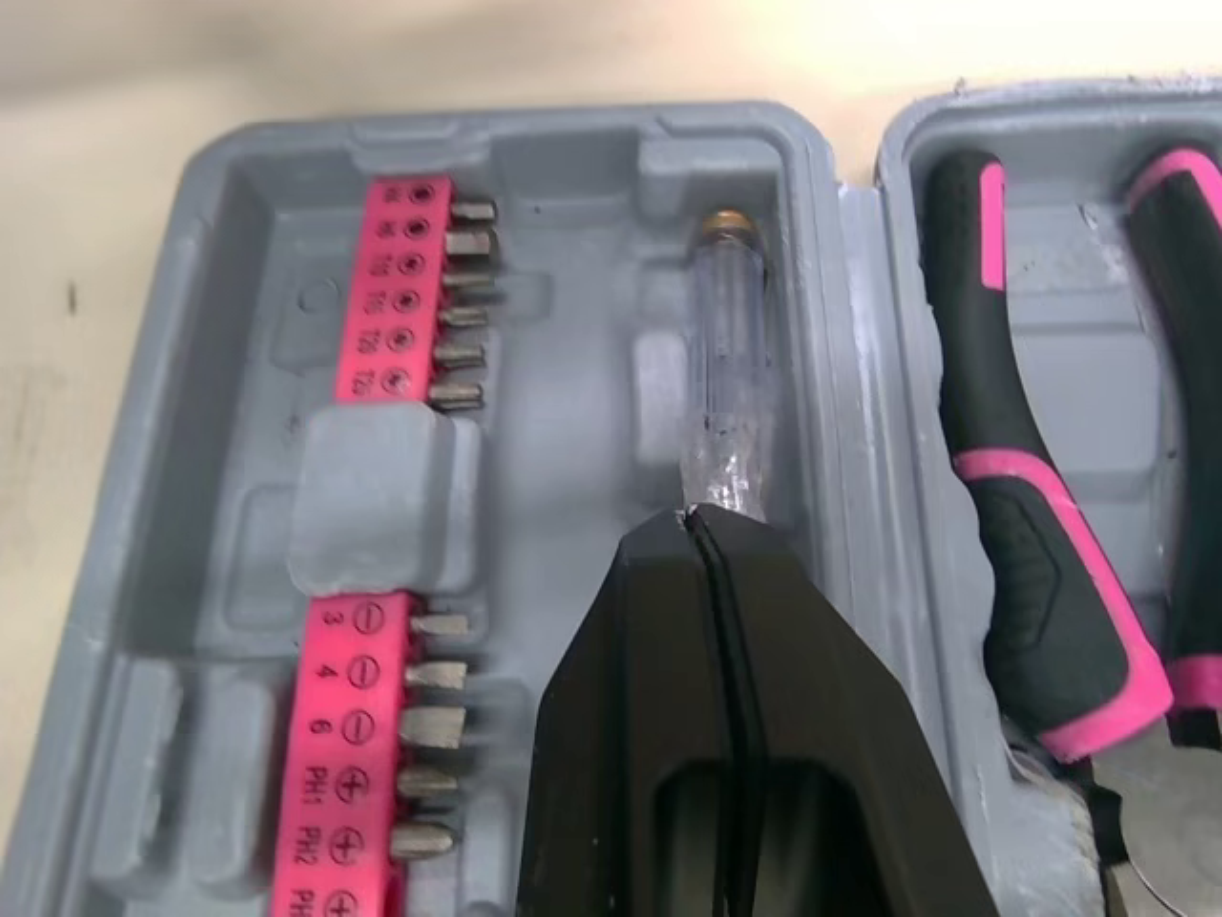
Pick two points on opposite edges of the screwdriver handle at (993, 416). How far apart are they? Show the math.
Real size: about 10.0 cm
Opposite edges: (924, 199), (1100, 749)
Size in pixels = sqrt((1100 - 924)^2 + (749 - 199)^2) = 577 px
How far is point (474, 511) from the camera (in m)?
0.123
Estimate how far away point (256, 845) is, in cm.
10.6
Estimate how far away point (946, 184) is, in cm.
14.0
